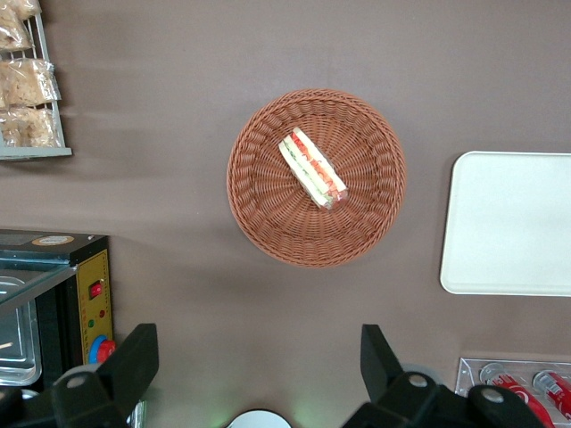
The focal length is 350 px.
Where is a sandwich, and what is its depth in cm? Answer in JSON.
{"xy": [311, 167], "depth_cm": 52.3}
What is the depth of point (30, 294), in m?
0.45
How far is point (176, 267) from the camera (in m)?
0.66
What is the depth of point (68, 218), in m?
0.65
